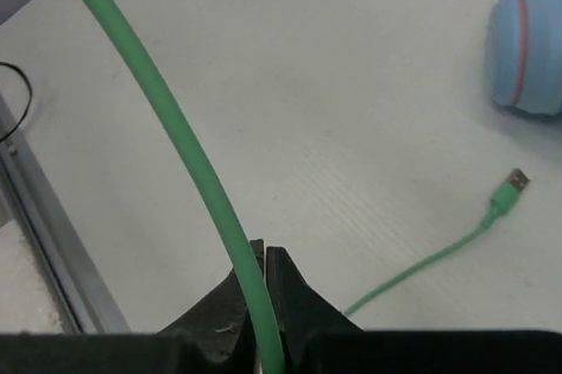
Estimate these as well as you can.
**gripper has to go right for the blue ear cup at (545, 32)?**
Yes.

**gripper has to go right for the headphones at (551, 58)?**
Yes.

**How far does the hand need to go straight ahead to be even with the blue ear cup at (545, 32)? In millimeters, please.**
Roughly 148 millimeters.

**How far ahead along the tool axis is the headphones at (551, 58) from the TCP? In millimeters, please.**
Roughly 136 millimeters.

